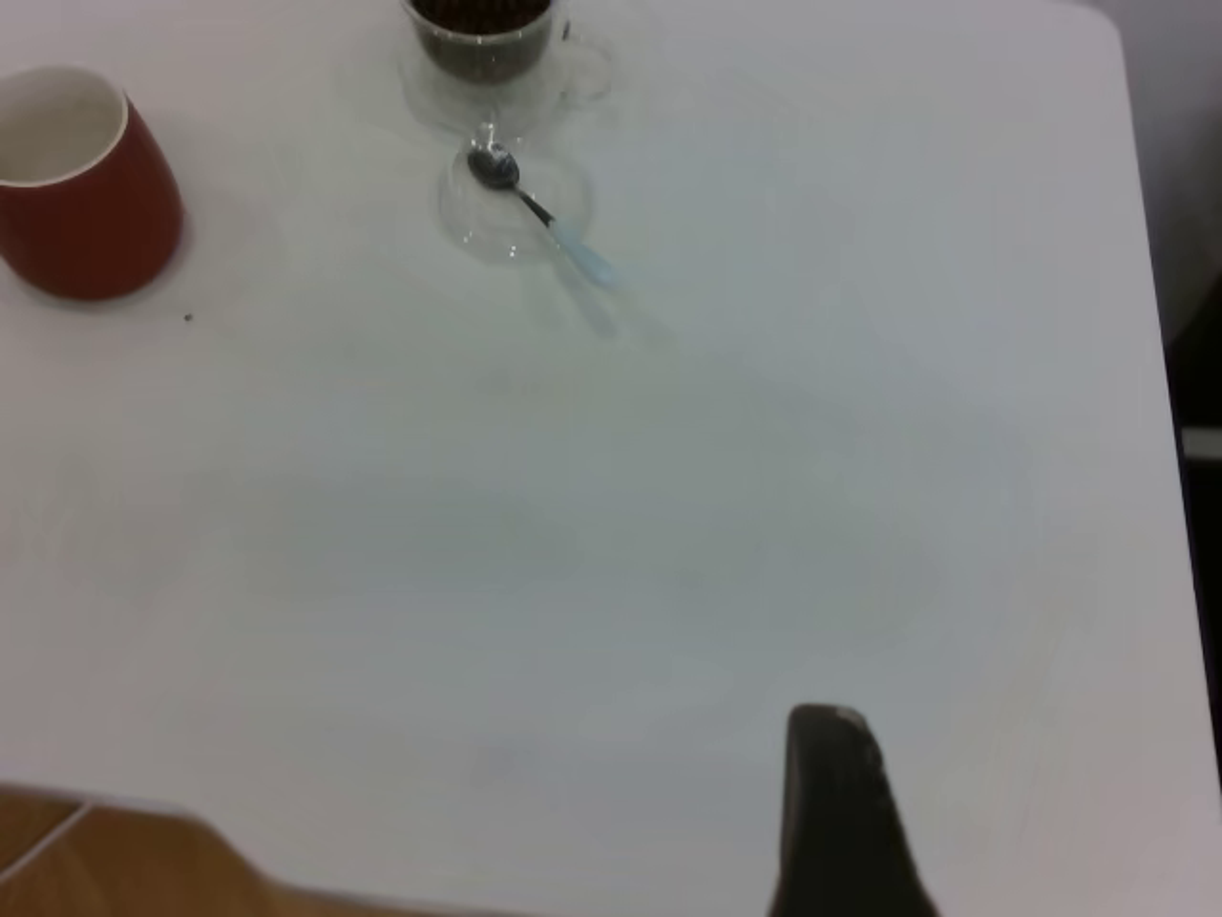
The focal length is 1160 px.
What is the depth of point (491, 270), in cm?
62.3
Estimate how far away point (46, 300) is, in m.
0.60
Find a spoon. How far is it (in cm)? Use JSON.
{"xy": [489, 161], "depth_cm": 65.5}
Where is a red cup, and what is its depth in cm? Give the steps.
Pixel: (90, 205)
Edge pixels: (91, 73), (91, 298)
Size in pixels = 298 - 73 = 225 px
Actual size ≈ 10.9 cm
Depth = focal length × actual size / size in pixels = 1160 × 10.9 / 225 = 56.2 cm
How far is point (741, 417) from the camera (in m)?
0.59
